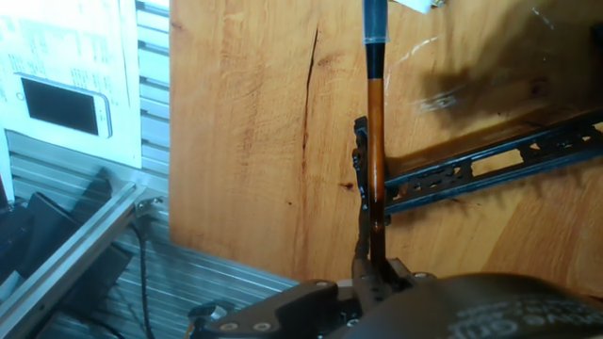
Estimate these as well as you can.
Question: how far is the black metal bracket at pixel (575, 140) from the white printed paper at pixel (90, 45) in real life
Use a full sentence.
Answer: The 3D distance between the white printed paper at pixel (90, 45) and the black metal bracket at pixel (575, 140) comes to 20.8 in.

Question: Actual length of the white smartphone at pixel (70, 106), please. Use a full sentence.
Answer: Measured end to end, the white smartphone at pixel (70, 106) is approximately 5.2 in.

